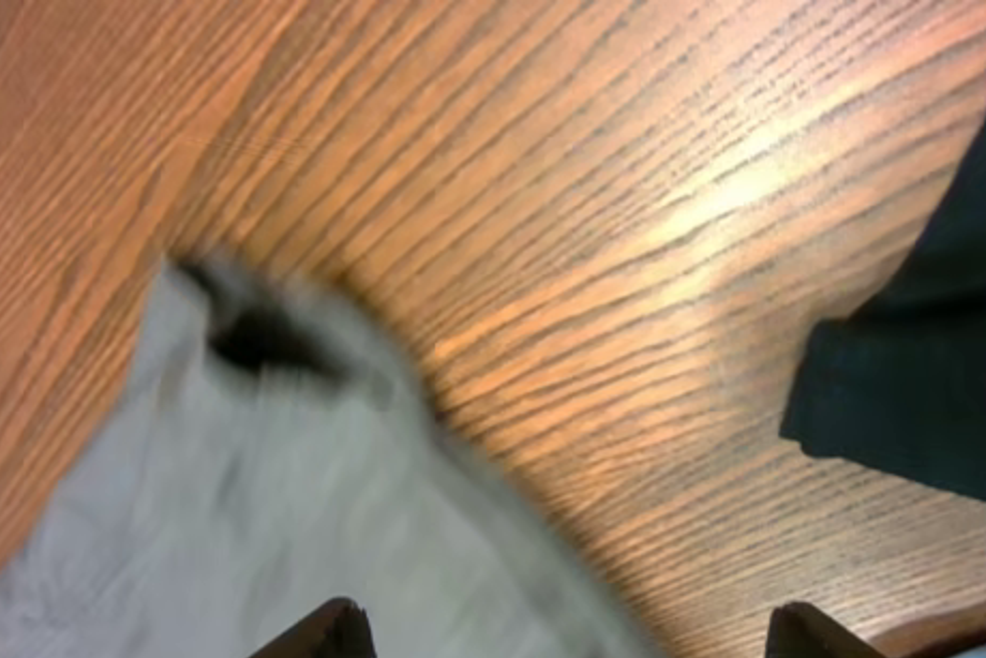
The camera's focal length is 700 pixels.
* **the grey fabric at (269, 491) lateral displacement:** 127 mm left.
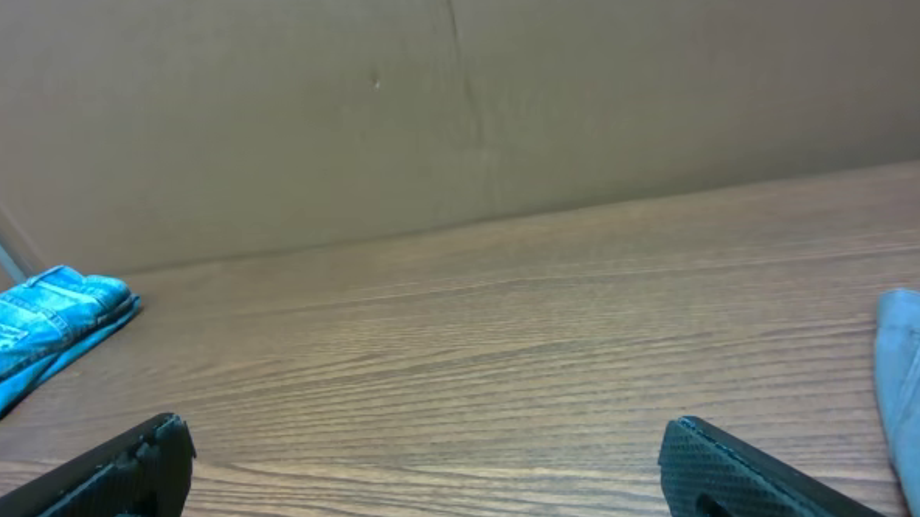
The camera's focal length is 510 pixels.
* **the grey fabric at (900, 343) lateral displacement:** 280 mm right.
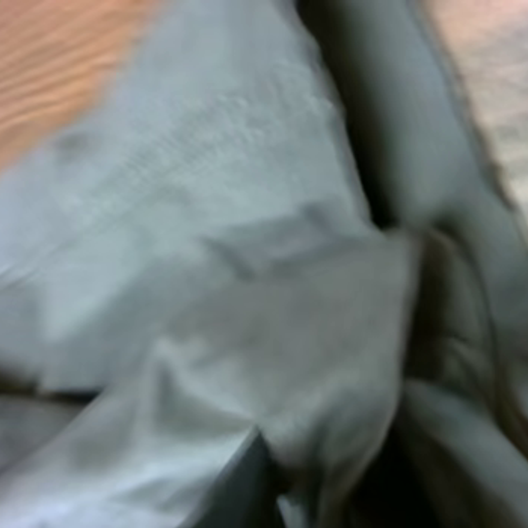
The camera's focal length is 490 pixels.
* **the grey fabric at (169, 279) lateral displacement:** 47 mm left.
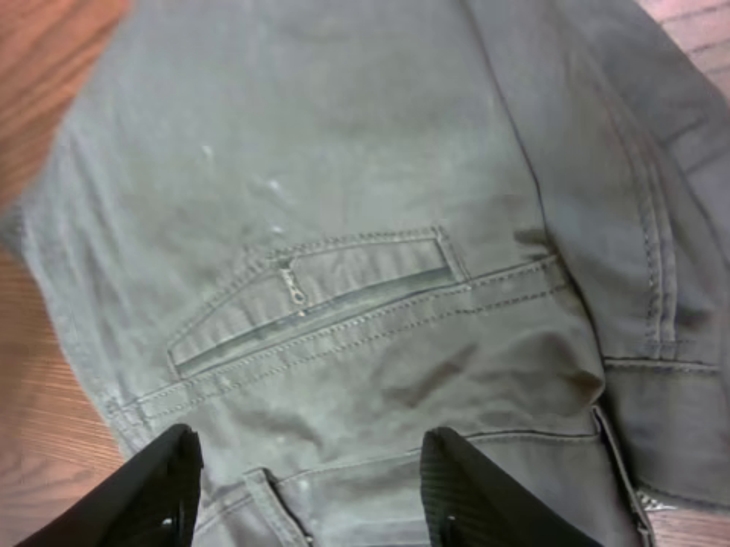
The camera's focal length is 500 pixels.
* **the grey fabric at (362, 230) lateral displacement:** 21 mm right.
